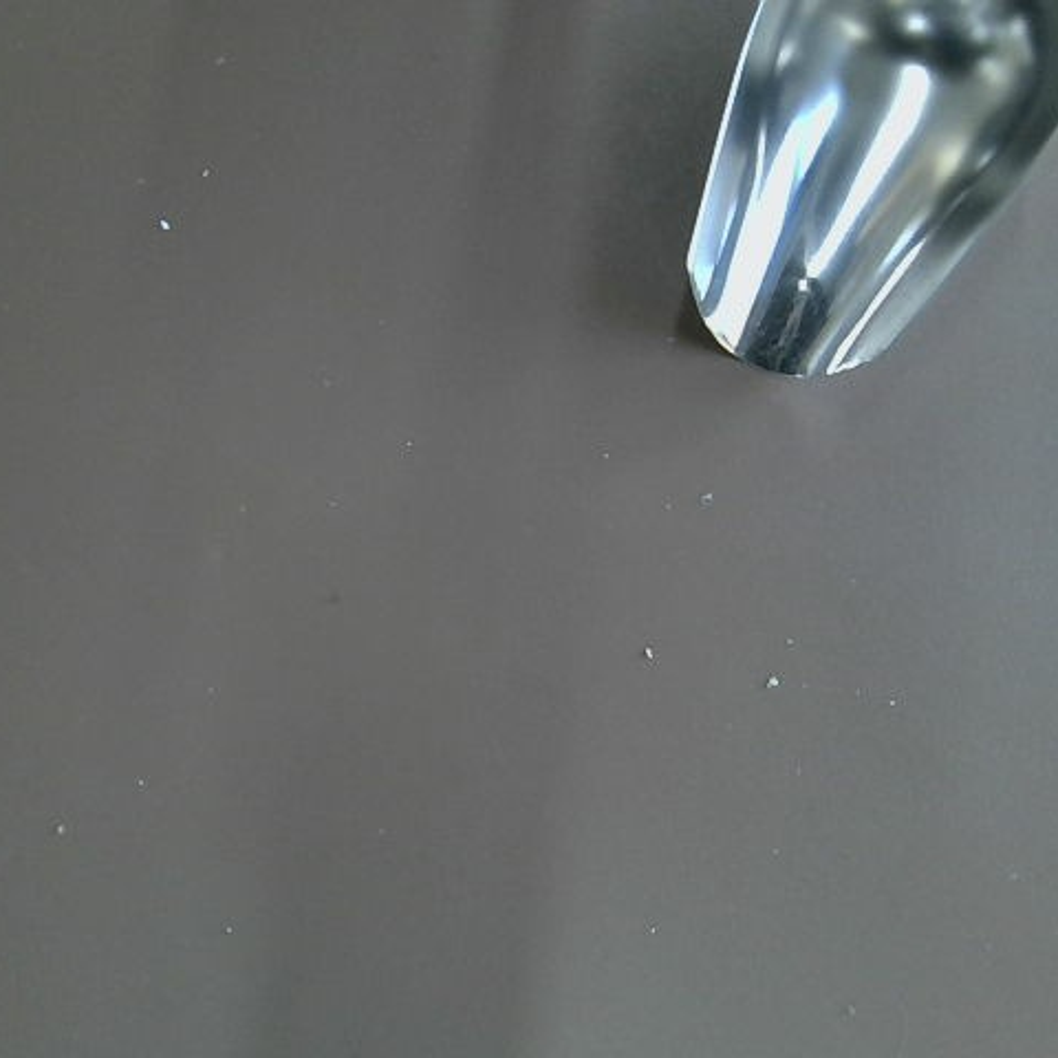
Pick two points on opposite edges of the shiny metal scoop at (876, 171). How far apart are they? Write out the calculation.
Physical size ~ 9.1 cm
Edges: (718, 129), (1003, 205)
Size in the image = sqrt((1003 - 718)**2 + (205 - 129)**2) = 295 px
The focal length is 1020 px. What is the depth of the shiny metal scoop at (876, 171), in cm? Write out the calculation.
Distance from the camera = focal length * physical size / size in the image = 1020 * 9.1 / 295 = 31.5 cm
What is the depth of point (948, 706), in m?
0.32
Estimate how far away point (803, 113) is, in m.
0.32
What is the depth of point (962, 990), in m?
0.31
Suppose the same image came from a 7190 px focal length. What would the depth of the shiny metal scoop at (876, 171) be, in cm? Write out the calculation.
Distance from the camera = focal length * physical size / size in the image = 7190 * 9.1 / 295 = 221.8 cm
